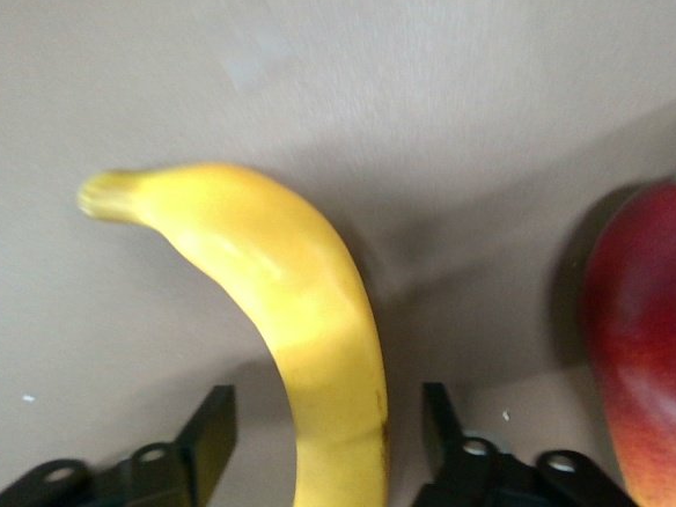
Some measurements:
Q: Give a pixel on a banana, and its distance along the optical axis in inches.
A: (296,322), 5.5 in
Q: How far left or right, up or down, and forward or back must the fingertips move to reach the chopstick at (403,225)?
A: Not in frame
